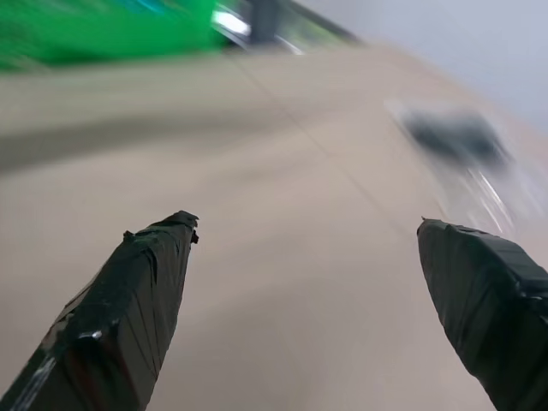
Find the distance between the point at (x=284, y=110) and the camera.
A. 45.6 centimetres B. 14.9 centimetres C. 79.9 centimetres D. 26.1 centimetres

A.

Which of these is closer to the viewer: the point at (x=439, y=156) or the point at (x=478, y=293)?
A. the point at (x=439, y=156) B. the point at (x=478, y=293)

B.

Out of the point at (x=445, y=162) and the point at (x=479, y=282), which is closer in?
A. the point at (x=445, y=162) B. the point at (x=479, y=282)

B.

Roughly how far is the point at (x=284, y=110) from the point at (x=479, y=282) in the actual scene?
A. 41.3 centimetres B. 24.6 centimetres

A.

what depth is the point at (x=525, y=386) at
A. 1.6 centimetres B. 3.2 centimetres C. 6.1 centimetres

C.

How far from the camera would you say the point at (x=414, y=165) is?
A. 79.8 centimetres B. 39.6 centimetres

B.

